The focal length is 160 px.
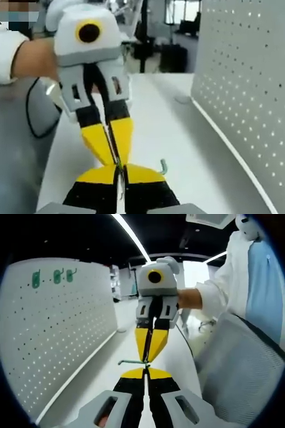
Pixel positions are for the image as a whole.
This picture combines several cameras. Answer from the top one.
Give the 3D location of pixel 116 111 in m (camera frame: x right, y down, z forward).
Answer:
(-0.025, 0.004, 0.156)

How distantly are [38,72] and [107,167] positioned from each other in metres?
0.213

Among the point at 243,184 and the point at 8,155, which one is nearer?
the point at 8,155

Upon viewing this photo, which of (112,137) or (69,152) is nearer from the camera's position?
(112,137)

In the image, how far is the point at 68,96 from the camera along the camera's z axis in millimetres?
155

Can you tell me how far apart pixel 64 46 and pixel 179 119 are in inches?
13.50

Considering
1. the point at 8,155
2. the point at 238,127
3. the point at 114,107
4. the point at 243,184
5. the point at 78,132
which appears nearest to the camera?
the point at 114,107

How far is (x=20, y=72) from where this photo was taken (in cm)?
21.7

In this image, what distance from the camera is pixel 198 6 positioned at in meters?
4.200

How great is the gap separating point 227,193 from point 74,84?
0.298 meters

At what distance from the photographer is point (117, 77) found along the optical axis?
7.03 inches

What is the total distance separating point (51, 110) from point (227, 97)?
16.90 inches

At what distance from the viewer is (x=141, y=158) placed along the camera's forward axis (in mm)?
304

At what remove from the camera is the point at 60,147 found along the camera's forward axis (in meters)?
0.299

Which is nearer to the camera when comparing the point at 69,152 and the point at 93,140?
the point at 93,140

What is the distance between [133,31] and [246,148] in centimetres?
77.2

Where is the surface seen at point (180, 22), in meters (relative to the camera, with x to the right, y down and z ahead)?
(0.735, -1.483, 2.632)

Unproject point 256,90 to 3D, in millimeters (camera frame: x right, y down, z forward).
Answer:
(217, -24, 257)

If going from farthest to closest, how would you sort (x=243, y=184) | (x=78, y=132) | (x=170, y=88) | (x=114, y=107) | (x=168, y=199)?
(x=170, y=88) → (x=78, y=132) → (x=243, y=184) → (x=114, y=107) → (x=168, y=199)

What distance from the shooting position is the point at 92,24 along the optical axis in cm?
14.2

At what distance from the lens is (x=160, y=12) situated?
15.308 ft

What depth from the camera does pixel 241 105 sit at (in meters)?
0.302

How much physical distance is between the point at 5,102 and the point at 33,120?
77mm
